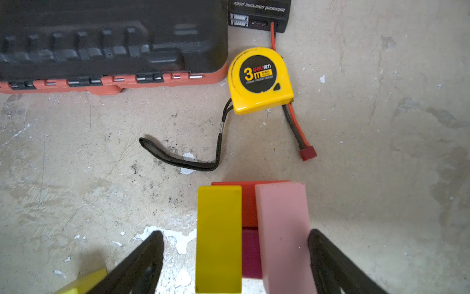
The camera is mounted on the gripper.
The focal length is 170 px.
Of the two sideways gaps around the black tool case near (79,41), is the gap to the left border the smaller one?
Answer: yes
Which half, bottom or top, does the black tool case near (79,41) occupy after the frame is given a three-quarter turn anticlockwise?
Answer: top
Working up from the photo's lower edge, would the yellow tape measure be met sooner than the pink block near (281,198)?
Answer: no
